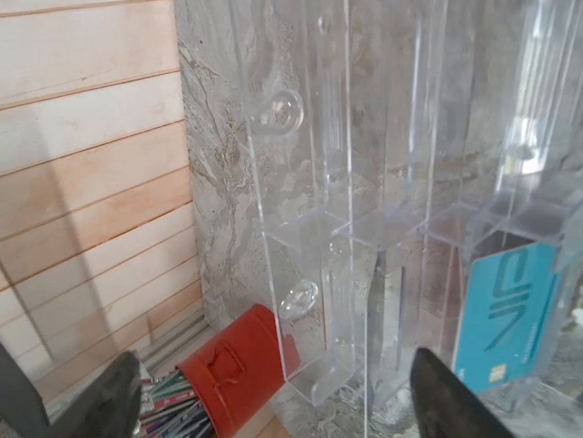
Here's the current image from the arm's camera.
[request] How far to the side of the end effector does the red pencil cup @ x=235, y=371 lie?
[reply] left: 4.8cm
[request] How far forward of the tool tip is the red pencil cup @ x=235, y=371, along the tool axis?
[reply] 18.8cm
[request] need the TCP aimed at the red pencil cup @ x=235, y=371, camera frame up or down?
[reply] down
